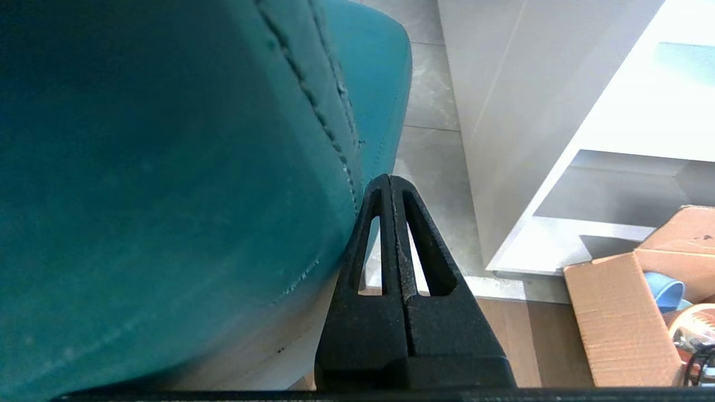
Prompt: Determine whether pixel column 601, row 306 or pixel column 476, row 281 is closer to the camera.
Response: That's pixel column 601, row 306.

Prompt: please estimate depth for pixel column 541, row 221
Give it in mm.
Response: Close to 848 mm.

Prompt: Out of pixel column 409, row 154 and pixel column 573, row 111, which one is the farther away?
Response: Pixel column 409, row 154 is farther.

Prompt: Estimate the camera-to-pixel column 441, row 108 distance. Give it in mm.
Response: I'd say 1269 mm.

